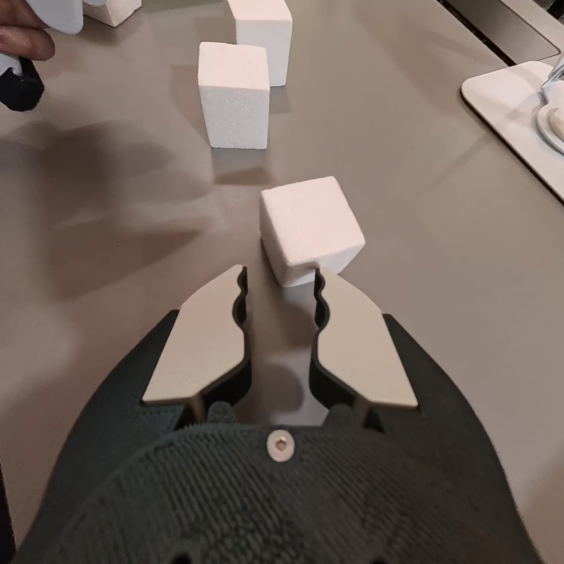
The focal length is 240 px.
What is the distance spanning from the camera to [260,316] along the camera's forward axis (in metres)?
0.163

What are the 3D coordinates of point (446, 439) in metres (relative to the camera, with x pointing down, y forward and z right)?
(0.037, 0.056, 0.039)

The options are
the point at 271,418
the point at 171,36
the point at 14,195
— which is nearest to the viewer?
the point at 271,418

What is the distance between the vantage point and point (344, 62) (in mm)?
265

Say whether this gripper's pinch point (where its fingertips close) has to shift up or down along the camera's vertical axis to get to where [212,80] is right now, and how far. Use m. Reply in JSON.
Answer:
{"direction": "up", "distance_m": 0.130}

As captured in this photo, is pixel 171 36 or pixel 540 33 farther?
pixel 540 33

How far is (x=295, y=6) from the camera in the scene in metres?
0.290

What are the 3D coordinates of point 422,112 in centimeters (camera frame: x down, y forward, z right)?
(-18.1, 25.3, 15.1)

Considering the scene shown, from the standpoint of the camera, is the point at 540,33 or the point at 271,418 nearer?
the point at 271,418

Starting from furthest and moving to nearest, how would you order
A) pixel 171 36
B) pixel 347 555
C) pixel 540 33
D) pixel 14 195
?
pixel 540 33
pixel 171 36
pixel 14 195
pixel 347 555

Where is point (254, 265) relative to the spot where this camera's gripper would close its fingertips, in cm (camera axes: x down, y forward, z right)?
(-0.5, 2.9, -2.0)

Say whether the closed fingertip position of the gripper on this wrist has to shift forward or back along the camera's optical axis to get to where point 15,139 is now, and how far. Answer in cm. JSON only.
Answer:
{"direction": "forward", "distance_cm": 3.9}

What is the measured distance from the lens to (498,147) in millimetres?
249

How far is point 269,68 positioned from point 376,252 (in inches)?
7.92

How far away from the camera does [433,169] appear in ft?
0.749

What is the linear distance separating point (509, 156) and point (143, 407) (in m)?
0.368

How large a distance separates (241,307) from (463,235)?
21.0 centimetres

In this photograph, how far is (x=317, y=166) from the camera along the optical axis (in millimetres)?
213

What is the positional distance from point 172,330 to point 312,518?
0.066m

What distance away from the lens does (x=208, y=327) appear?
0.085m

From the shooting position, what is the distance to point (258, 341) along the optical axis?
0.157m

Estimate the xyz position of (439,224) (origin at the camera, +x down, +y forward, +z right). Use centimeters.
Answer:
(-5.0, 20.7, 13.7)

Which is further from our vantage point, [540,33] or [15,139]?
[540,33]

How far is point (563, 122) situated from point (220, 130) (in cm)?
36.0

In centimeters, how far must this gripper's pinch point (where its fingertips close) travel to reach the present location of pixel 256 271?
3.3

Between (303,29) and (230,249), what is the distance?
0.969ft

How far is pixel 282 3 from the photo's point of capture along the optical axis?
0.200 m
